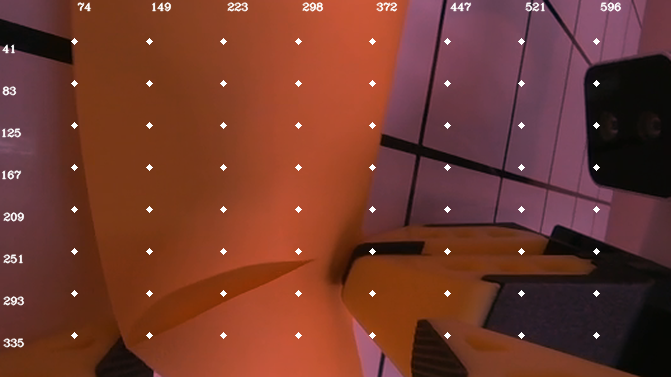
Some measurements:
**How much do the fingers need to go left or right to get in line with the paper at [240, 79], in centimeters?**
Left 0.9 cm.

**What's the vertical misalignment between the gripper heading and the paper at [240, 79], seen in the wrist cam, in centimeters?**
Up 3.9 cm.

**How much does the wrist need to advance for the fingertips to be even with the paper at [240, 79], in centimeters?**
~3.7 cm.

